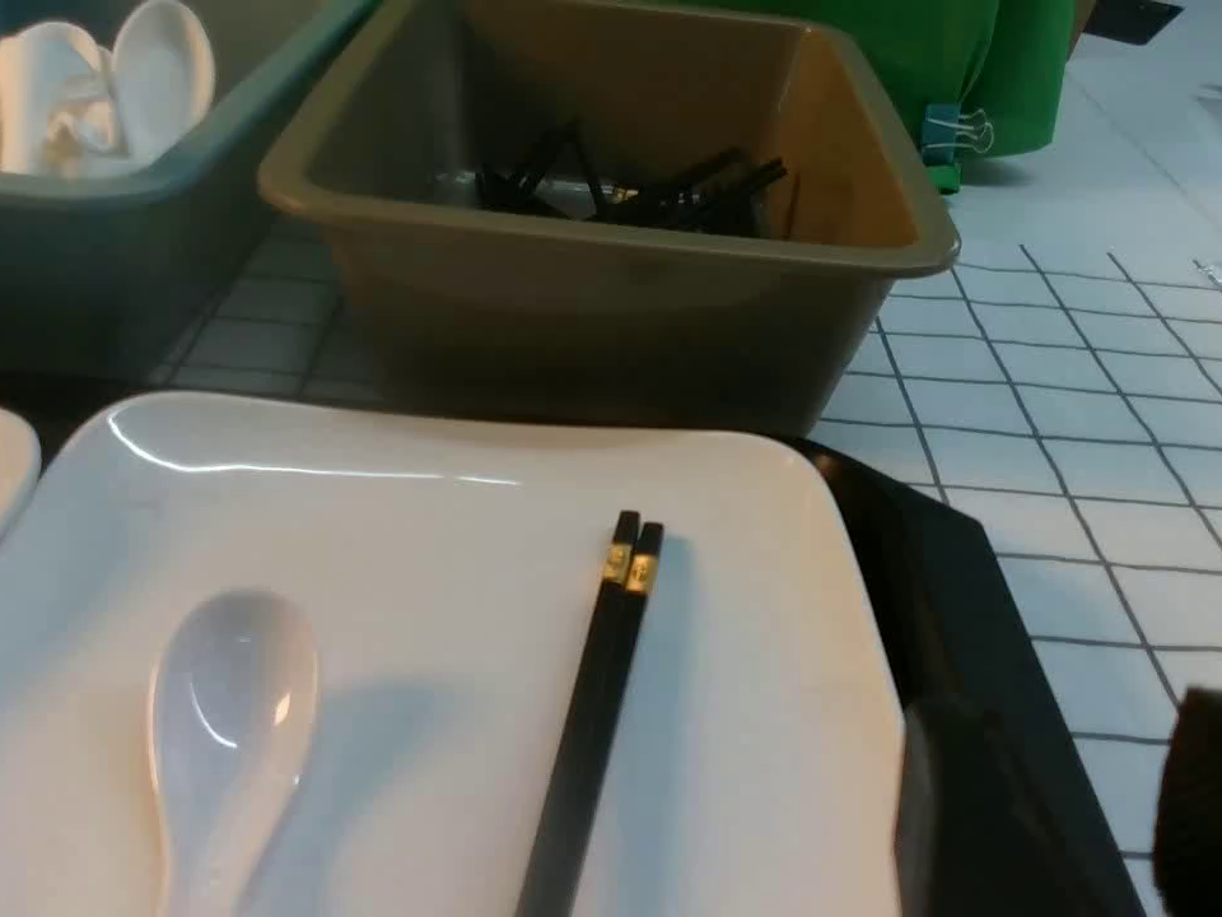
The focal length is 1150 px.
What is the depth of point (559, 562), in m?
0.35
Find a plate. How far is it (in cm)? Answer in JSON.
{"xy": [419, 526], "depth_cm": 35.8}
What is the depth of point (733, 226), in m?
0.57
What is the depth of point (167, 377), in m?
0.43
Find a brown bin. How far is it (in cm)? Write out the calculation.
Location: (555, 320)
Edges: (264, 193), (955, 231)
Size in the image = sqrt((955 - 264)**2 + (231 - 193)**2) = 692 px
True size ~ 22.8 cm
Distance = focal length * true size / size in the image = 1150 * 22.8 / 692 = 37.9 cm
